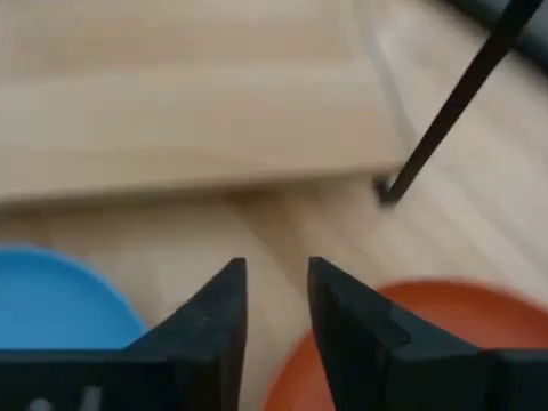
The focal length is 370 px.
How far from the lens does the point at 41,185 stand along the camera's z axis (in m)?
0.168

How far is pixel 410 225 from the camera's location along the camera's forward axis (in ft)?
0.762

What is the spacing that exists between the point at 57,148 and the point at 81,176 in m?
0.022

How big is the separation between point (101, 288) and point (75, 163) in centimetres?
6.4

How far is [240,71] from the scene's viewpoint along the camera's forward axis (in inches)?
8.03

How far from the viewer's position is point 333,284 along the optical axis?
8.7 cm

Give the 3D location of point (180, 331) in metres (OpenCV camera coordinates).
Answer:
(-0.016, 0.022, 0.062)

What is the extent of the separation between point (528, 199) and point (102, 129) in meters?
0.259

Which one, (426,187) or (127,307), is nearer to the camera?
(127,307)

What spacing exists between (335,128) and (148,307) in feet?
0.451

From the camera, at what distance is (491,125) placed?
0.273 metres

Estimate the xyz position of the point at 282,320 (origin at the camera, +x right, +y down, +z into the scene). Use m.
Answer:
(0.004, 0.062, 0.200)

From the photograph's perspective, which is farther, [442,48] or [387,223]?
[442,48]

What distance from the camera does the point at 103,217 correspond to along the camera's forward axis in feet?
0.723

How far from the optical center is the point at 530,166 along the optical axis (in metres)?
0.258

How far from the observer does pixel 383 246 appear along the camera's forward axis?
0.224 m

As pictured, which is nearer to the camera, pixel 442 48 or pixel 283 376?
pixel 283 376

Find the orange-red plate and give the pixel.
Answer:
(457,329)
